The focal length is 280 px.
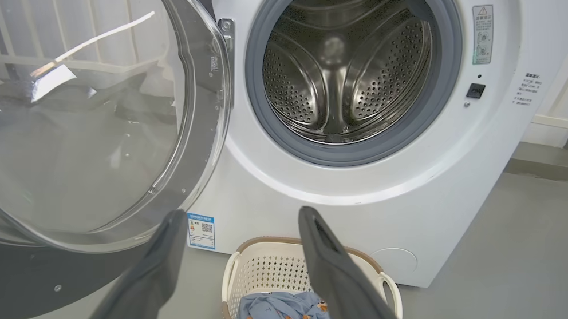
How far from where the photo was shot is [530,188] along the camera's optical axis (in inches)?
46.16

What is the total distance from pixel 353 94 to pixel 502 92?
372mm

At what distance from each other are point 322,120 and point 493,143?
42.2 cm

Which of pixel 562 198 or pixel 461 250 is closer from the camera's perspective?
pixel 461 250

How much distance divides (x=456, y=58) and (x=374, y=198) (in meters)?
0.261

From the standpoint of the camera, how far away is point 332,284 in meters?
0.081

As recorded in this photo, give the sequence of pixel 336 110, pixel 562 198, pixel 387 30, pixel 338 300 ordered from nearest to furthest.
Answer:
pixel 338 300 < pixel 387 30 < pixel 336 110 < pixel 562 198

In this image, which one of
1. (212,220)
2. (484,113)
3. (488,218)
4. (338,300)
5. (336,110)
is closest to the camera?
(338,300)

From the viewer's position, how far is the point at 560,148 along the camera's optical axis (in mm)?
1424

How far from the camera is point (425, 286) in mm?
645

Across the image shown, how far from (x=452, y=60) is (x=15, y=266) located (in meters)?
0.568

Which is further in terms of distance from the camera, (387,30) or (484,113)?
(387,30)

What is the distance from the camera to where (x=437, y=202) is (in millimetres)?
536

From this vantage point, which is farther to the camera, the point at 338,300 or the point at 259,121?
the point at 259,121

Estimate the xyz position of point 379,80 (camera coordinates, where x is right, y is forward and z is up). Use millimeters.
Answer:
(241, 760, 200)

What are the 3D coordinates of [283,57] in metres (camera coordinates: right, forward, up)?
(-0.003, 0.755, 0.266)

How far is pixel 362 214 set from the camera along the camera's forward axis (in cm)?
56.4

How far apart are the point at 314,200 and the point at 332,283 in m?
0.484

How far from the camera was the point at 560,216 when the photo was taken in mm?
1010

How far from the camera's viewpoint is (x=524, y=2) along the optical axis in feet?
1.255

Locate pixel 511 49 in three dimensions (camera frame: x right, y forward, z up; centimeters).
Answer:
(31.2, 41.9, 15.2)

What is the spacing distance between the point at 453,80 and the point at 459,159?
0.129 m

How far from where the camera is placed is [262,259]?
580mm
